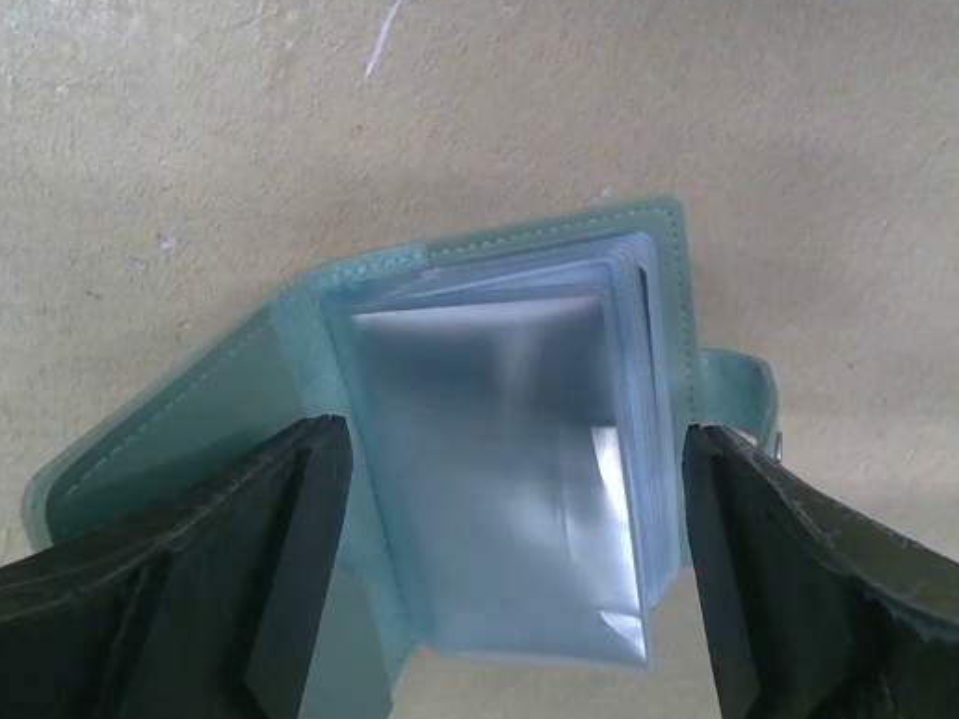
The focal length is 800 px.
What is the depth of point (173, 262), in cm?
16.5
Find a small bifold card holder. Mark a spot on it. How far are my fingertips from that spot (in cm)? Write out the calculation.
Where the fingertips would meet: pixel (515, 437), depth ≈ 14.8 cm
Small bifold card holder: pixel (513, 374), depth ≈ 16.6 cm
Forward = object depth − fingertip depth = 16.6 − 14.8 = 1.8 cm
Right of the fingertips ≈ -0.1 cm
Down from the fingertips ≈ -1.0 cm
Total distance = √(forward² + right² + down²) = √(1.8² + (-0.1)² + (-1.0)²) = 2.1 cm
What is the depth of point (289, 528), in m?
0.114
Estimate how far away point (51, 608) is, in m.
0.064
